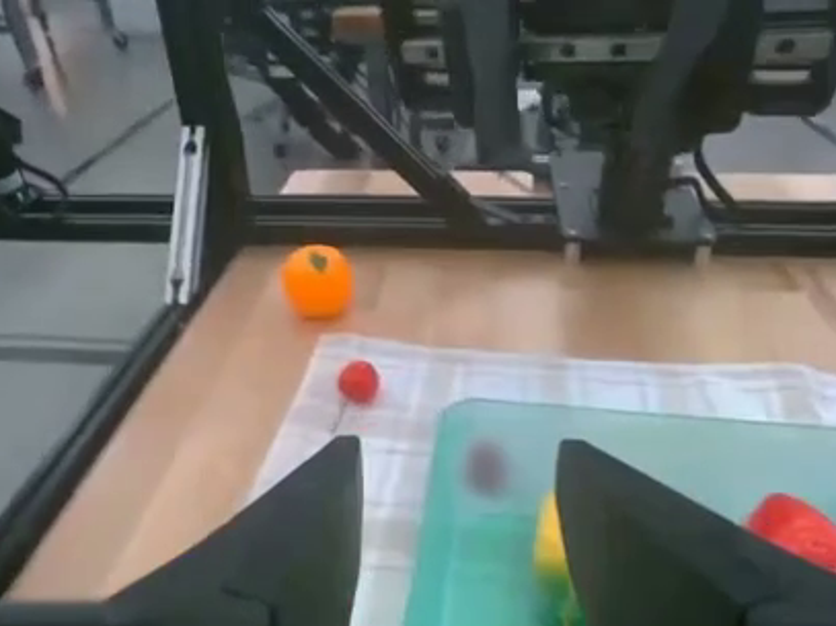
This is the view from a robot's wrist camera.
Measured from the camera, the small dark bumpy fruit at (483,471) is 12.7in away.
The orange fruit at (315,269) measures 2.0in across.
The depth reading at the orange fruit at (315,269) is 18.8in.
